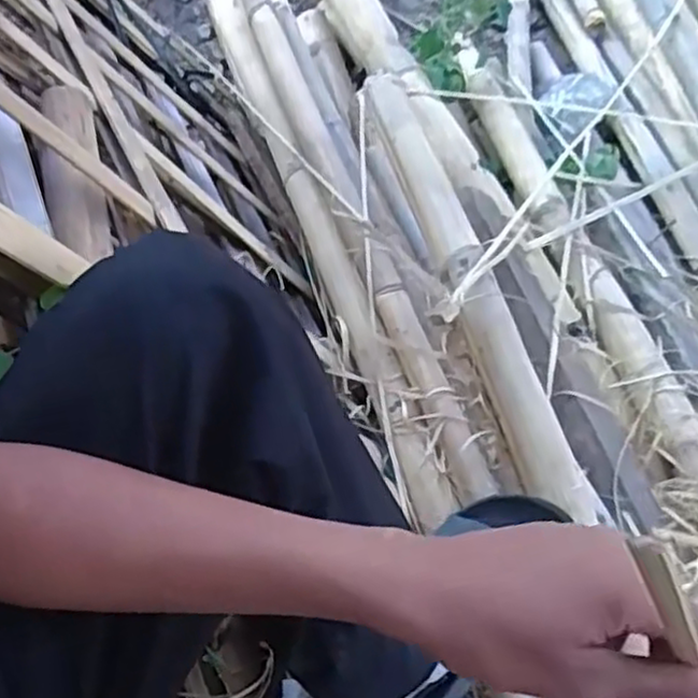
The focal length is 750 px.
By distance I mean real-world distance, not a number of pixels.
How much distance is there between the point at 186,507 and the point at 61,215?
14.59 inches

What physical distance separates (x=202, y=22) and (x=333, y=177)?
773mm

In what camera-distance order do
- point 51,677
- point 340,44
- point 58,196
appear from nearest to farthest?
point 51,677 → point 58,196 → point 340,44

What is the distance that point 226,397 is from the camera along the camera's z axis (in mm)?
351

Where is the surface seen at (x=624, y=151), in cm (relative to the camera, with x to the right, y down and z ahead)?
(41.2, -30.1, 128.6)

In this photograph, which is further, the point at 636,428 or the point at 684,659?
the point at 636,428

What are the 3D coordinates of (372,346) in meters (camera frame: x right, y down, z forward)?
(0.021, 0.000, 0.874)

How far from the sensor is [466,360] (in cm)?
87.7

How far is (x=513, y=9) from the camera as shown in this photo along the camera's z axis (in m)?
1.465

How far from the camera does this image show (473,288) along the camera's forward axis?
2.707 feet

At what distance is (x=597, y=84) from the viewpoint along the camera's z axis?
4.525ft

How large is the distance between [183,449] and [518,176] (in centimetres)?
97.7

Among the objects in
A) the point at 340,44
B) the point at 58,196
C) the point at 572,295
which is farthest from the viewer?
the point at 340,44

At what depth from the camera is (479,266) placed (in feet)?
2.784

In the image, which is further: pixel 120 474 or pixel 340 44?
pixel 340 44

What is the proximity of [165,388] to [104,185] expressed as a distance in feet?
1.021

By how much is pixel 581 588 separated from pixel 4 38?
64.2 cm

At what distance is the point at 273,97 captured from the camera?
3.588ft

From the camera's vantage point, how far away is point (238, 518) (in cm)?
33.2

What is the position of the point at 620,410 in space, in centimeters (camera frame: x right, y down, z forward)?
(29.4, 7.3, 90.3)

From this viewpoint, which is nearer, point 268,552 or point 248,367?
point 268,552

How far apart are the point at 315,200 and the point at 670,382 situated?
0.469m

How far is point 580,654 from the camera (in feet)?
0.999
